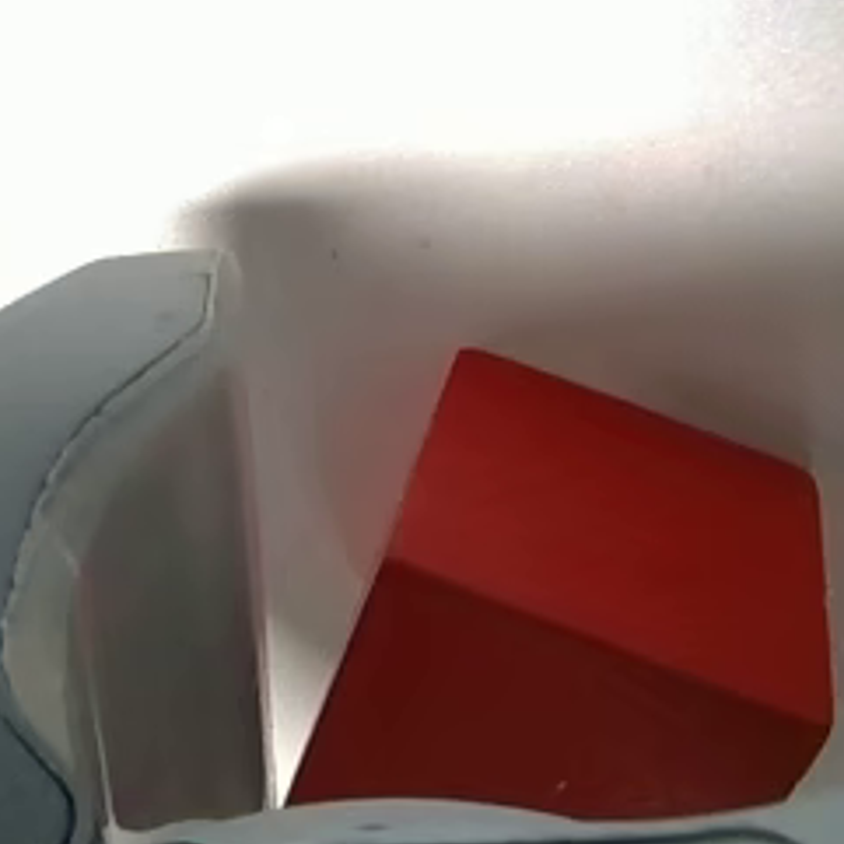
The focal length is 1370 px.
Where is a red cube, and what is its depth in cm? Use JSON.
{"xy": [590, 635], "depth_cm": 11.8}
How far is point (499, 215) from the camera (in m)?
0.141
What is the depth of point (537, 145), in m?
0.136
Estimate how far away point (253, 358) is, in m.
0.160
